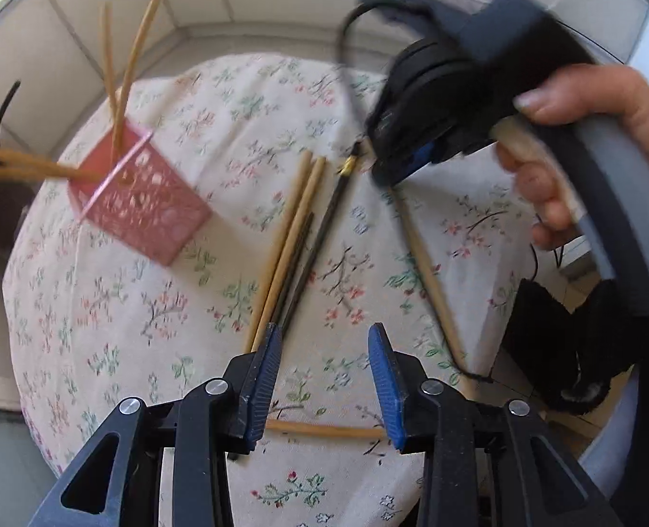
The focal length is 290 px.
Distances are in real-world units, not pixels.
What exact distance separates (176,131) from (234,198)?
149 mm

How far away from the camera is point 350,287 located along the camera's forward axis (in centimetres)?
20.5

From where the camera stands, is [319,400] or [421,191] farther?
[421,191]

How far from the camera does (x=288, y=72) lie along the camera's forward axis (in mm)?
301

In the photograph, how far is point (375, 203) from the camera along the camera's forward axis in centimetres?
22.5

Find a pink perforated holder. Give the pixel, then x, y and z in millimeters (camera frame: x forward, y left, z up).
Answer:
(141, 198), at (173, 128, 45)

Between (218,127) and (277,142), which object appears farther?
(218,127)

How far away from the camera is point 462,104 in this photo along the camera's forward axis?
0.321 ft

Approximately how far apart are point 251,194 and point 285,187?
30 mm

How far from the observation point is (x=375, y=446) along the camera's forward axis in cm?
16.5

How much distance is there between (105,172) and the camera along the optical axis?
0.612 feet

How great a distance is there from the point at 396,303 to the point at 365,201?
8.4 cm

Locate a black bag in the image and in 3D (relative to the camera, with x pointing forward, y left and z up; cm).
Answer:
(561, 344), at (29.4, -32.3, -11.2)

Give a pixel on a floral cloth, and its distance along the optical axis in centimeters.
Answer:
[184, 330], 21.0 centimeters

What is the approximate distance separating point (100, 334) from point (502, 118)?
0.342 metres

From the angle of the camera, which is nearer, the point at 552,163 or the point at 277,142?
the point at 552,163

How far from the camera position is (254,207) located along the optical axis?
23.8 cm

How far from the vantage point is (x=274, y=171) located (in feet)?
0.814

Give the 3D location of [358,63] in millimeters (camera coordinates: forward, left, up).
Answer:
(687, -95, 563)

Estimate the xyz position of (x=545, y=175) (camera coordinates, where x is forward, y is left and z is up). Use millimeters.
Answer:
(91, -90, 35)

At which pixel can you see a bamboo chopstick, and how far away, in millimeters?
[327,430], 172 millimeters
